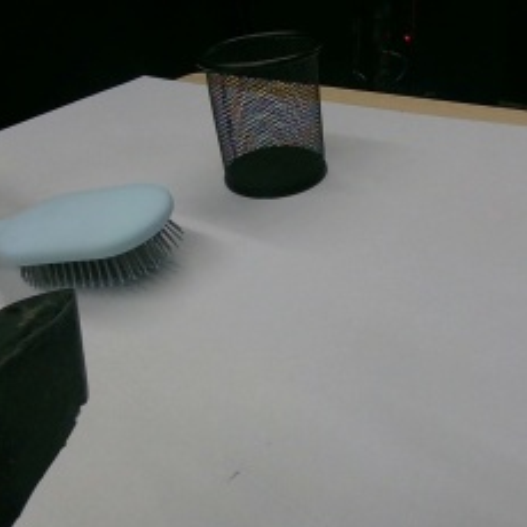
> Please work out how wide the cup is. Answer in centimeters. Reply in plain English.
The physical width of the cup comes out to 7.5 centimeters.
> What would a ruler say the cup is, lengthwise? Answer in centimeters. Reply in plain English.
Measured end to end, the cup is approximately 12.4 centimeters.
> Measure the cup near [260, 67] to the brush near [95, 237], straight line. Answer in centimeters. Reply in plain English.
The distance separating the cup near [260, 67] and the brush near [95, 237] is roughly 14.7 centimeters.
